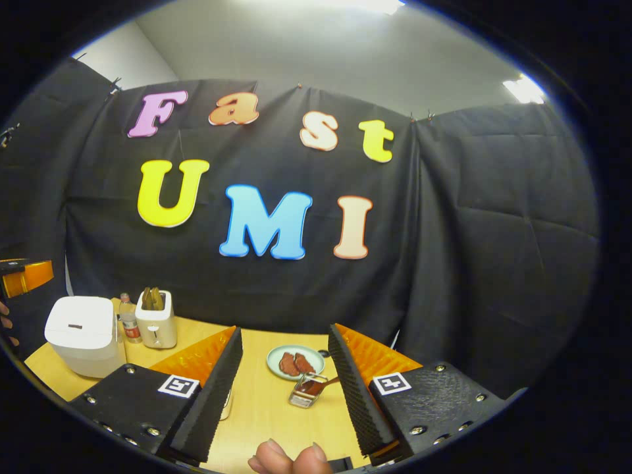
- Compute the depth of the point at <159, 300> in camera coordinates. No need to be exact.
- 507 mm
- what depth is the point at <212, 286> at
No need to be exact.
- 744 mm
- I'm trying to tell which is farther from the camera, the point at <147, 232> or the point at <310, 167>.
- the point at <310, 167>
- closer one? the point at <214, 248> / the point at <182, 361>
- the point at <182, 361>
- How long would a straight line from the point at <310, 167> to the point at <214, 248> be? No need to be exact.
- 529 mm
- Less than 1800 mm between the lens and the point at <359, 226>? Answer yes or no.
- yes
